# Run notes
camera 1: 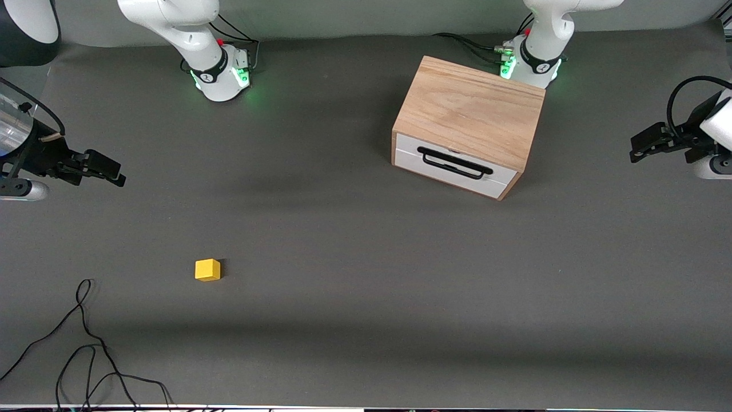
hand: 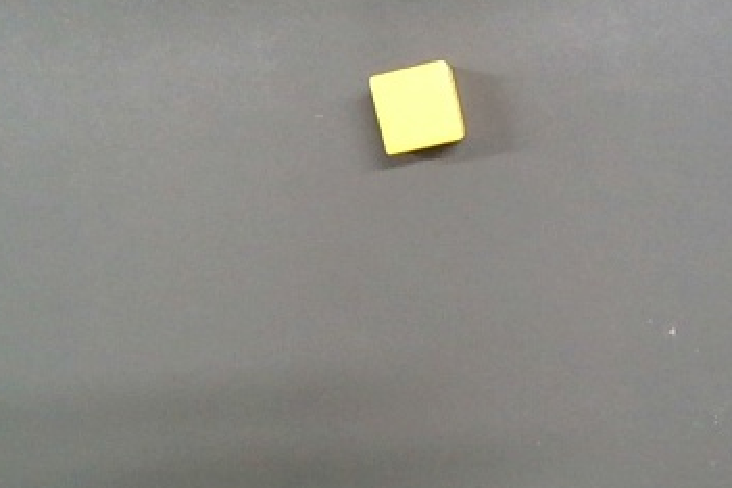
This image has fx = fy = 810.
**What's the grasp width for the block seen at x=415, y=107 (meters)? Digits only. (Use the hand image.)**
0.052

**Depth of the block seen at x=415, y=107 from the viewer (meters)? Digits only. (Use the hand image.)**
0.502

